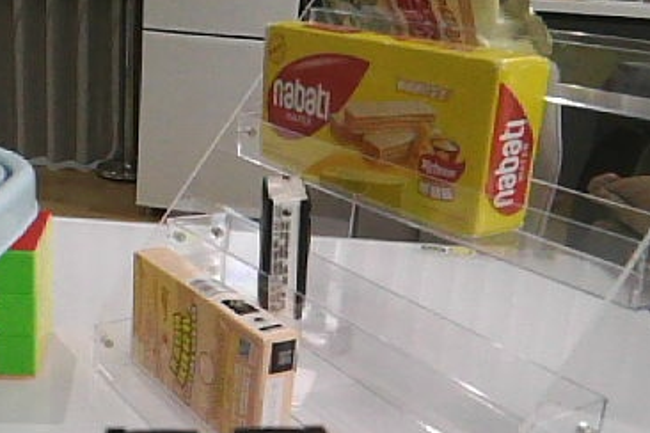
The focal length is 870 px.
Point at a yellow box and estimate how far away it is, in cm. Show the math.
Pixel: (425, 128)
Endpoints: (386, 205), (410, 42)
Apparent size = √((410 − 386)² + (205 − 42)²) = 165 px
Real size ≈ 9.0 cm
Distance from the camera = focal length × real size ÷ apparent size = 870 × 9.0 ÷ 165 = 47.5 cm
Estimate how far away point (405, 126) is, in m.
0.475
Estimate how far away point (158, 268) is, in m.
0.549
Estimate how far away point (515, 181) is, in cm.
44.7
